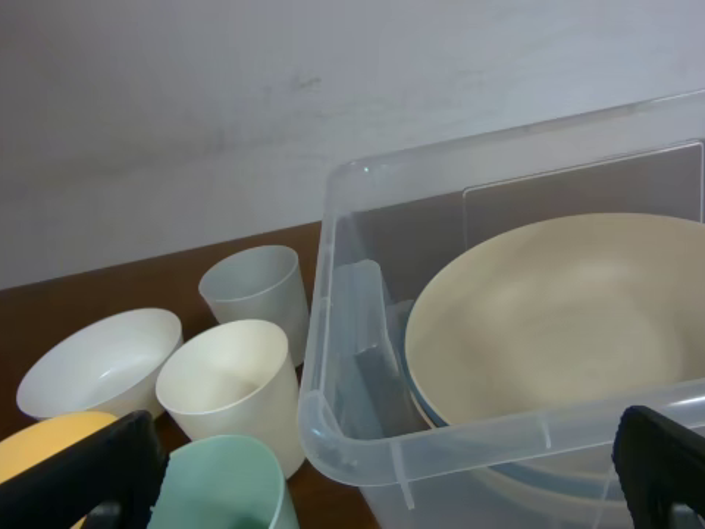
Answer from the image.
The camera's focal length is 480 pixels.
Input: How far must I translate sideways so my jaws align with the green cup in centimetres?
Output: Estimate: 8.3 cm to the left.
Input: Moving forward 7 cm along where it's aimed, does the hand stay short of the green cup?
Output: yes
